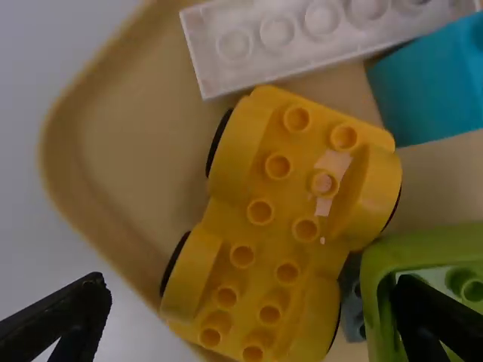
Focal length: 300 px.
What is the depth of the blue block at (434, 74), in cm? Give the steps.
Real span ≈ 3.2 cm
Edges: (422, 37), (455, 135)
Apparent span = √((455 - 422)² + (135 - 37)²) = 103 px
Depth = focal length · real span / apparent span = 300 · 3.2 / 103 = 9.3 cm
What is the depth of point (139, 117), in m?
0.121
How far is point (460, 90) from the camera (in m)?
0.088
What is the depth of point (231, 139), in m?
0.090
